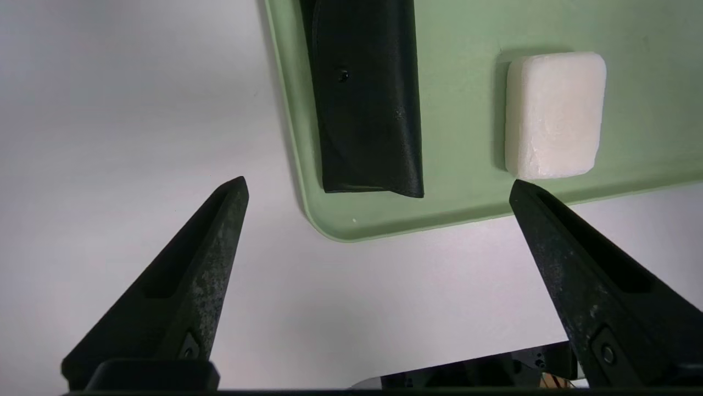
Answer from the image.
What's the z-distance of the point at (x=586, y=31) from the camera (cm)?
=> about 25.6 cm
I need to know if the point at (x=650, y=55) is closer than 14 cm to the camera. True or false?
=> false
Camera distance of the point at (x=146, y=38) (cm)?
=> about 23.7 cm
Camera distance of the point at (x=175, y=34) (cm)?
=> about 23.8 cm
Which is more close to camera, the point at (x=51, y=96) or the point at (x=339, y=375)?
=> the point at (x=51, y=96)
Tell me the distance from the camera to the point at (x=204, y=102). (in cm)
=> about 25.0 cm
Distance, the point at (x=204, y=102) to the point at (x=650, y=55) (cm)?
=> about 33.3 cm
